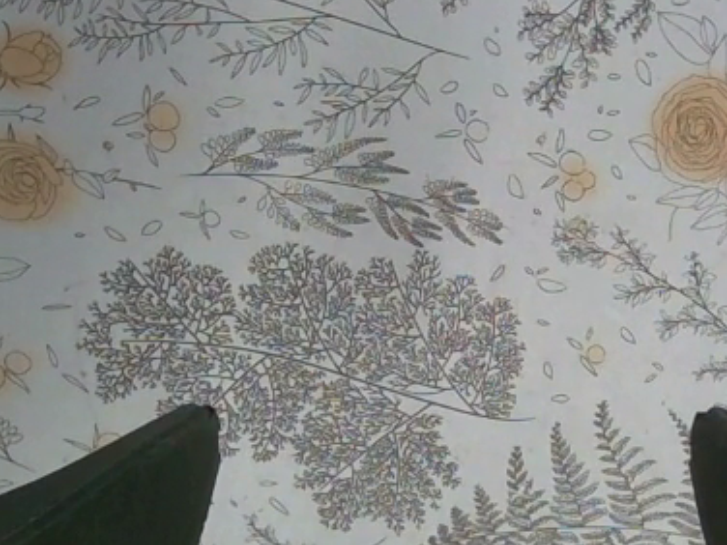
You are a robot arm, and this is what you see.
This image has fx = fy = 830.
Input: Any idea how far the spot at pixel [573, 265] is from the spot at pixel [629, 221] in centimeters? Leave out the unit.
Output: 3
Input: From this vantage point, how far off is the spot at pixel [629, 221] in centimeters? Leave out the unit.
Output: 30
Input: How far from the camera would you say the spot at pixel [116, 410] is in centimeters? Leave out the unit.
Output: 30
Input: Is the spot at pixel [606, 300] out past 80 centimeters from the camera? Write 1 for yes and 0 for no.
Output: 0
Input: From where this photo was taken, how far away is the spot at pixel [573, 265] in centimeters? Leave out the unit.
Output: 30
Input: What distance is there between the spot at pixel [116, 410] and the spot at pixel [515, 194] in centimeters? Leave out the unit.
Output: 16
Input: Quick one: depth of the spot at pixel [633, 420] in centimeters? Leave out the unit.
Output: 31
